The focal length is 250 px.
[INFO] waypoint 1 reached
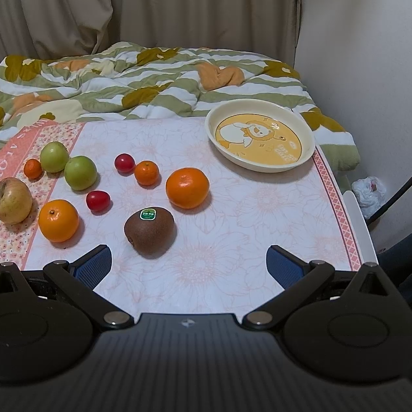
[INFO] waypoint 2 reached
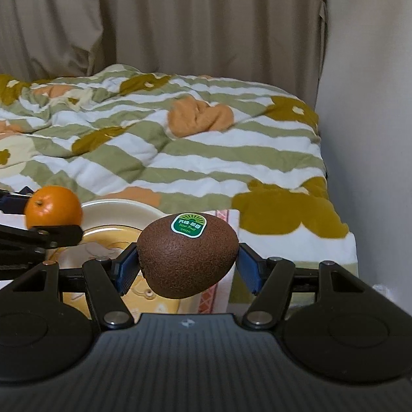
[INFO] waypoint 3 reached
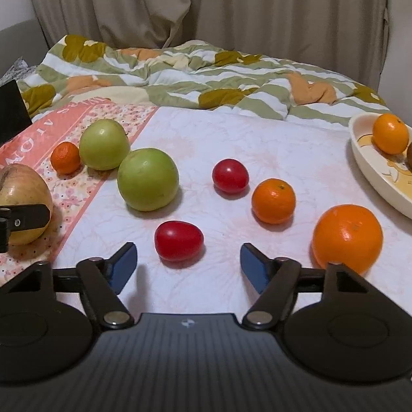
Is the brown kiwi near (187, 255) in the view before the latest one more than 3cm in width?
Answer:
yes
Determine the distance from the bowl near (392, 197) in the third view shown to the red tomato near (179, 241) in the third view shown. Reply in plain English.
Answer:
In the real scene, the bowl near (392, 197) in the third view shown and the red tomato near (179, 241) in the third view shown are separated by 20.6cm, point to point.
